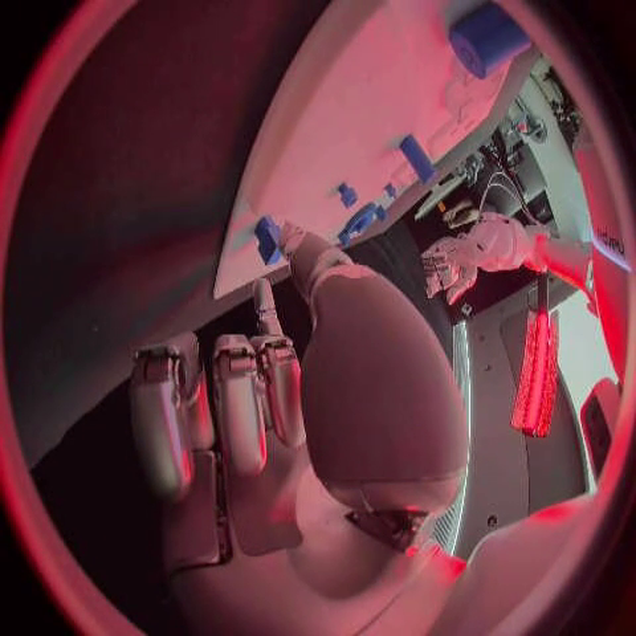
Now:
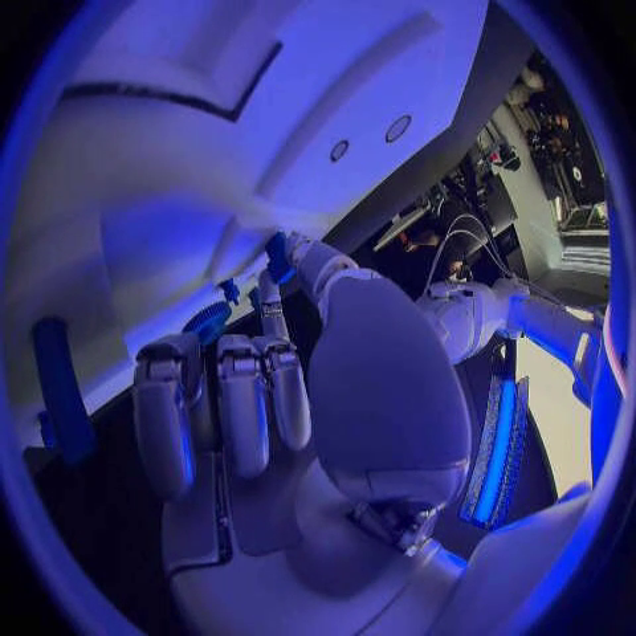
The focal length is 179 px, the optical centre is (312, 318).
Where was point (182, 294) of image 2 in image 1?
[383, 179]
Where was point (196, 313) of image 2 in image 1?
[366, 203]
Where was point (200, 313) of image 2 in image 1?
[367, 204]
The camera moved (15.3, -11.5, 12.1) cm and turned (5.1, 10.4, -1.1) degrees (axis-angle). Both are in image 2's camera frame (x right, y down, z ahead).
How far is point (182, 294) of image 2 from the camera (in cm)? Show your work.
Same point in image 1: (383, 179)
Lens distortion: too large to triangulate
Depth by eye ≈ 10.8 cm
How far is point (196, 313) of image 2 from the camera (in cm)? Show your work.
Same point in image 1: (366, 203)
Lens distortion: too large to triangulate
Depth by eye ≈ 15.5 cm
